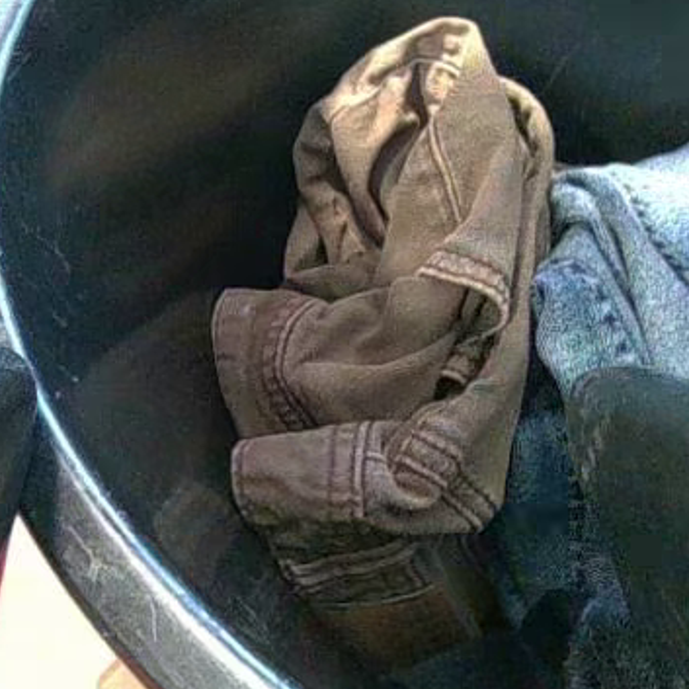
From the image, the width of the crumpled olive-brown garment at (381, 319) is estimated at 9 cm.
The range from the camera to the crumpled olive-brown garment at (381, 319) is 23 cm.
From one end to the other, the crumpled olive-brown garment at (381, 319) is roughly 19 cm.
